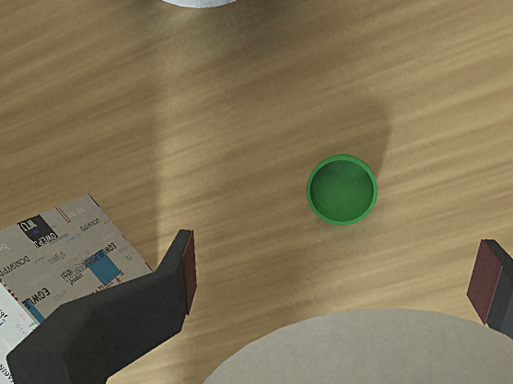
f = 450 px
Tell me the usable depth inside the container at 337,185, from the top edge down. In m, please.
0.012

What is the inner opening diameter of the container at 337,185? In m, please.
0.033

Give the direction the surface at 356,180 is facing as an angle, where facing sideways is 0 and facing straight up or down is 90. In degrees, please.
90

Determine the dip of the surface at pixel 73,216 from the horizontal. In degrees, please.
90

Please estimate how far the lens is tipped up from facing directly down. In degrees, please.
18

